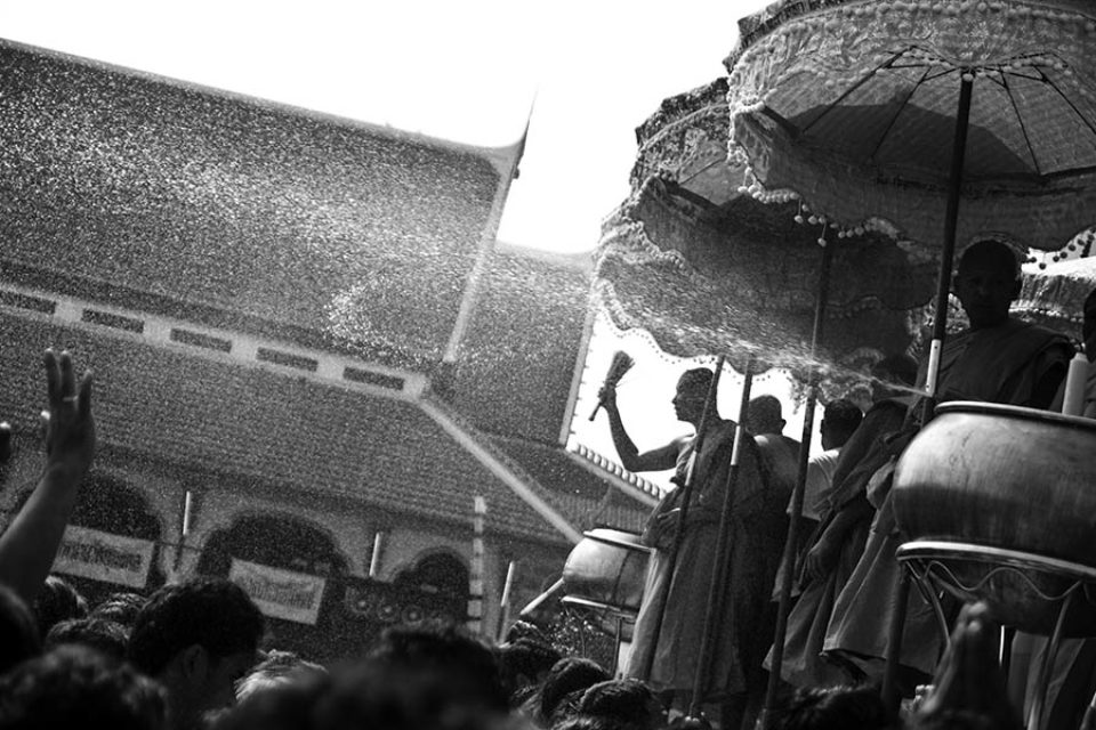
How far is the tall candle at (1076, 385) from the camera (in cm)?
461.3
